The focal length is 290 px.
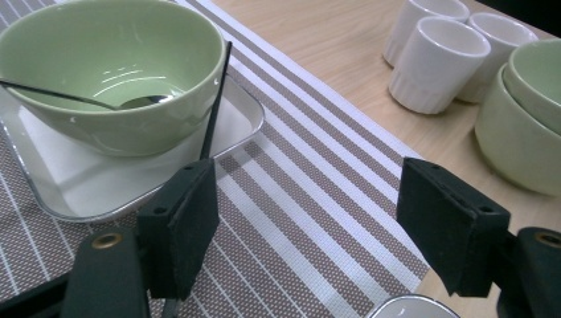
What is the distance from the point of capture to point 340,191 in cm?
20.8

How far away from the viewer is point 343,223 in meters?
0.192

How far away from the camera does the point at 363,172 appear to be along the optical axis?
0.222 metres

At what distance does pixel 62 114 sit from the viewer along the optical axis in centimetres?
13.2

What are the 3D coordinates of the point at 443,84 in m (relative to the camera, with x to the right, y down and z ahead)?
(0.140, -0.064, 0.245)

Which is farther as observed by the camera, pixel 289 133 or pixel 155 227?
pixel 289 133

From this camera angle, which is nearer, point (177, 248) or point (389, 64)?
point (177, 248)

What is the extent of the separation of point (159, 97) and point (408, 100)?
0.714 feet

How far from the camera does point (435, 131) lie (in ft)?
0.871

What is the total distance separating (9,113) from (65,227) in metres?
0.112

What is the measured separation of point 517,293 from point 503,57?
0.273m

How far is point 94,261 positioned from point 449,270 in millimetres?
85

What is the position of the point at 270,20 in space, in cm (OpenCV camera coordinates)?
(-1.3, -16.9, 35.0)

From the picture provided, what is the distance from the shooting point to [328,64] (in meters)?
0.310

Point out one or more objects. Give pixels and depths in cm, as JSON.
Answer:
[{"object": "striped mat", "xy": [311, 192], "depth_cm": 20.4}]

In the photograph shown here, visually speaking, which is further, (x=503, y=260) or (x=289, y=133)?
(x=289, y=133)

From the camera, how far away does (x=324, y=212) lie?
0.642 feet

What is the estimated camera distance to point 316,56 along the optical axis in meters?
0.315
